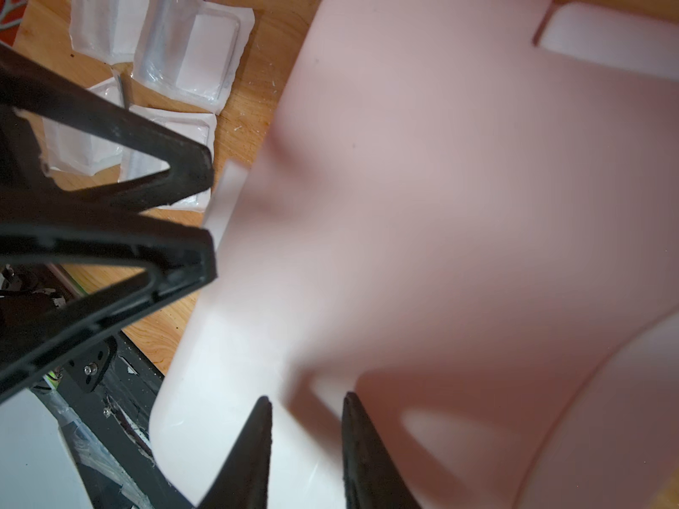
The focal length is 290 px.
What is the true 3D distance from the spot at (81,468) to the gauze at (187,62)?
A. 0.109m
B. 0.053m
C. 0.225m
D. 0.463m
D. 0.463m
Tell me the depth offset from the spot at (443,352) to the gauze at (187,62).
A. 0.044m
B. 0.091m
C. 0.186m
C. 0.186m
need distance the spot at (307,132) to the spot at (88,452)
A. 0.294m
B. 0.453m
B. 0.453m
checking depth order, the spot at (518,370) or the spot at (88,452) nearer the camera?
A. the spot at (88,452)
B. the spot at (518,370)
B. the spot at (518,370)
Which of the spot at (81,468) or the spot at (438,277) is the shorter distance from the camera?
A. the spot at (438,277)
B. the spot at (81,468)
A. the spot at (438,277)
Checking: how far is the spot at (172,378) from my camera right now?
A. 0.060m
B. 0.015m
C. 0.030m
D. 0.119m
D. 0.119m
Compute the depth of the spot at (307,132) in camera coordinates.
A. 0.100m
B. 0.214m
A. 0.100m
